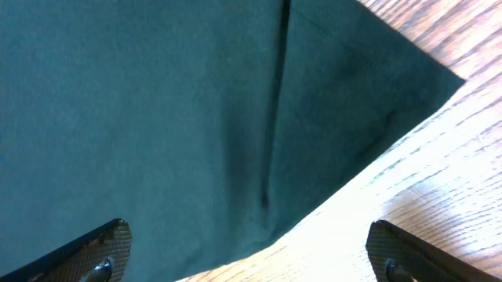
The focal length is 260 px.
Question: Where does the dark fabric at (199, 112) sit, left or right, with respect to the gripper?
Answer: Pretty sure it's left.

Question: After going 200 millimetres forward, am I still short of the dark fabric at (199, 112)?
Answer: No

